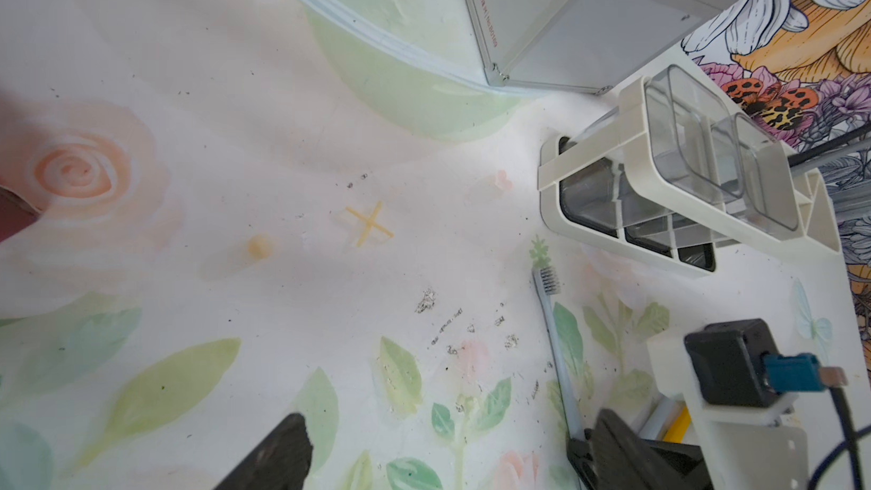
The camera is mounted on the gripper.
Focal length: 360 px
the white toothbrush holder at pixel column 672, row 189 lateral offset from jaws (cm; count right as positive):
13.6
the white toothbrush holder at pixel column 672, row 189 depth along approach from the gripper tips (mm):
147
